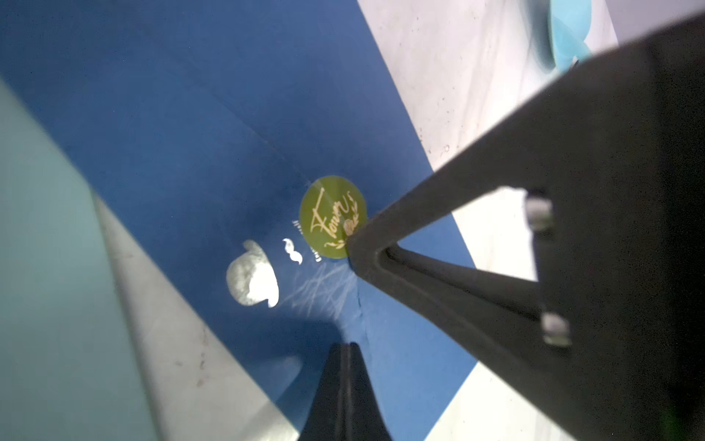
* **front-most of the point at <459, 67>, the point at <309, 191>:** The point at <309, 191>
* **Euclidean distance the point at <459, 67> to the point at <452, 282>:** 4.3 in
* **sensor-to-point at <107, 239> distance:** 2.7 in
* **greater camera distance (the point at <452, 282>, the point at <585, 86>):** The point at <452, 282>
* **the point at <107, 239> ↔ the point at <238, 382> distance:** 2.2 in
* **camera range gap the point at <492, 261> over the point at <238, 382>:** 2.4 in
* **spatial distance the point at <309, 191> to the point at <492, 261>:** 4.5 in
